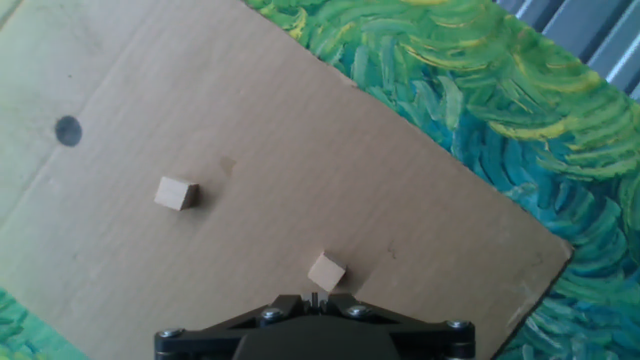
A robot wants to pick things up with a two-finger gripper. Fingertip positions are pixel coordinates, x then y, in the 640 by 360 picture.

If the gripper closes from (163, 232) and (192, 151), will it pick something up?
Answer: Yes

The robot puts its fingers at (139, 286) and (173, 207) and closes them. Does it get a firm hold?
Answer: No

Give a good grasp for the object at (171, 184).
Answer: [[151, 184], [207, 201]]

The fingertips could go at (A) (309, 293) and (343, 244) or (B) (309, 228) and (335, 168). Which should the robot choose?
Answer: A

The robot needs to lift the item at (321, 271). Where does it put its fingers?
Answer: [[302, 254], [352, 285]]

